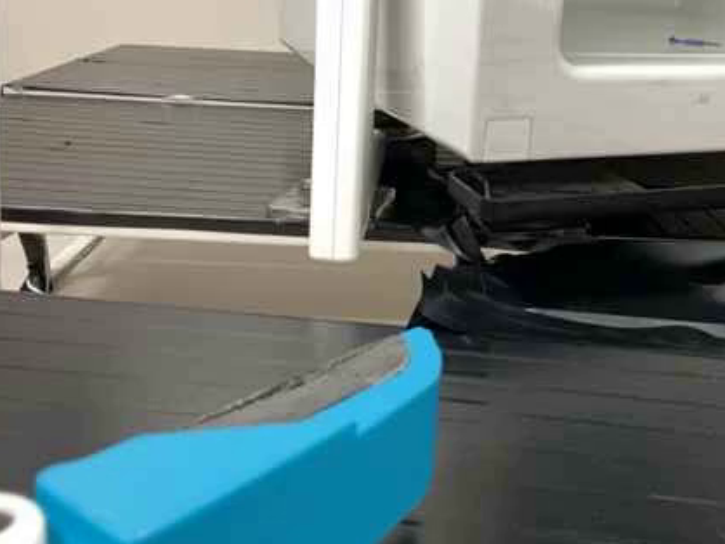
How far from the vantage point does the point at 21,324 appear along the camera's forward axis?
0.28 m

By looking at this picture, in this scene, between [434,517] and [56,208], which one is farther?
[56,208]

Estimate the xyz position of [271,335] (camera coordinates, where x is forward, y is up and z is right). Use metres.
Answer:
(0.274, -0.022, -0.031)

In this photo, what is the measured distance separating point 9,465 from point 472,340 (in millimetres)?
160

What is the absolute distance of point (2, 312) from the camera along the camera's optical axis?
0.29m

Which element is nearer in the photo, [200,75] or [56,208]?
[56,208]

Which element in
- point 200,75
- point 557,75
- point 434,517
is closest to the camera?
point 434,517

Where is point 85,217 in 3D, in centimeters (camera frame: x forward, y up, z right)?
(39.5, 2.7, -13.5)

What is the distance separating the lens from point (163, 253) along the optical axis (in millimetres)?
392

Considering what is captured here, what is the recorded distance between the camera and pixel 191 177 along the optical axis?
0.46 m

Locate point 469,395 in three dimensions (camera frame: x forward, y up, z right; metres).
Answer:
(0.263, -0.042, 0.036)

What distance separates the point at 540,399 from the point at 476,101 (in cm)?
11.7

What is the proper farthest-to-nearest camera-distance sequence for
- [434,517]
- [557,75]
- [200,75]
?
[200,75], [557,75], [434,517]

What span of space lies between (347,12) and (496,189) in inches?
3.71

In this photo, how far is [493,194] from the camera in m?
0.32

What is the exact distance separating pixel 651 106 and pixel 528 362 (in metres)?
0.12

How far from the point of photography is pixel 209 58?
33.23 inches

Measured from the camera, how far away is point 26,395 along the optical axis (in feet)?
0.78

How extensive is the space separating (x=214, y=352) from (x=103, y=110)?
415 mm

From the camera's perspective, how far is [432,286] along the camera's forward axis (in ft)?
1.10

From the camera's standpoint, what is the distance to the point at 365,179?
1.035 feet

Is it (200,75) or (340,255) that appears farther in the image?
(200,75)

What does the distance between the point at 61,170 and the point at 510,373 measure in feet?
1.01
